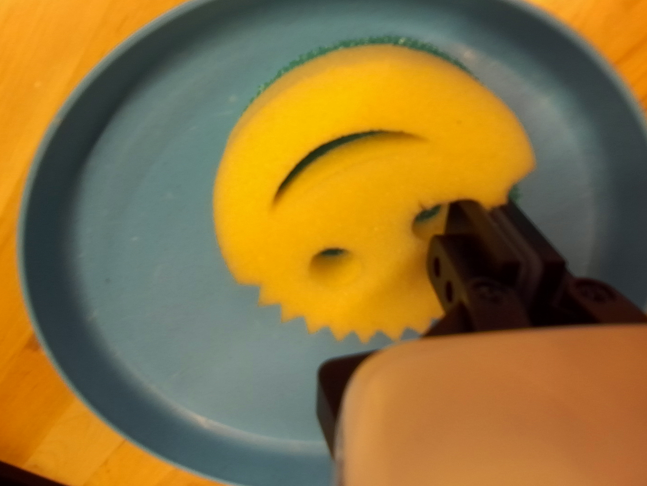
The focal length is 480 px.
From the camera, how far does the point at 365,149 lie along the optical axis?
0.458 feet

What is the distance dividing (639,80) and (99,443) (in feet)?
1.005

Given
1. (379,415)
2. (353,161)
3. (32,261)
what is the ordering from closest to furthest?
(379,415) → (353,161) → (32,261)

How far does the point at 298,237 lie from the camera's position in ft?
0.497

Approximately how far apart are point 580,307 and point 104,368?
19.4cm

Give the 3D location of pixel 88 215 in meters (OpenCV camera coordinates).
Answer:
(-0.093, -0.011, 0.182)

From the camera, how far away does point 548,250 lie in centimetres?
12.6

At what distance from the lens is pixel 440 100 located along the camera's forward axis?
13.0cm

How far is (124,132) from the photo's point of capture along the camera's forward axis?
168 millimetres

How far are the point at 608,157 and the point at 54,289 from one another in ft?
0.717

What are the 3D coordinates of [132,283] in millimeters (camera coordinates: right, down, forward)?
(-84, 18, 204)

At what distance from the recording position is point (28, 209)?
15.3 cm

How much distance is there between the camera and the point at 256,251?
0.503ft

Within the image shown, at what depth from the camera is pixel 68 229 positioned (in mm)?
177

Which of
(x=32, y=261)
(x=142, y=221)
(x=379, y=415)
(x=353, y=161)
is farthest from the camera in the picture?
(x=142, y=221)

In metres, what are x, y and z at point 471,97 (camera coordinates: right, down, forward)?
(0.040, -0.039, 0.131)

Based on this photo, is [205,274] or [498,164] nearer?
[498,164]

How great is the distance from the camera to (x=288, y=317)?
17.2 centimetres

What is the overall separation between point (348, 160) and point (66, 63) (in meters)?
0.105

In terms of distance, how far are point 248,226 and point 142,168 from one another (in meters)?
0.059

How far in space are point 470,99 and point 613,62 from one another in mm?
83

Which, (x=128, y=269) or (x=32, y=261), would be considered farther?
(x=128, y=269)
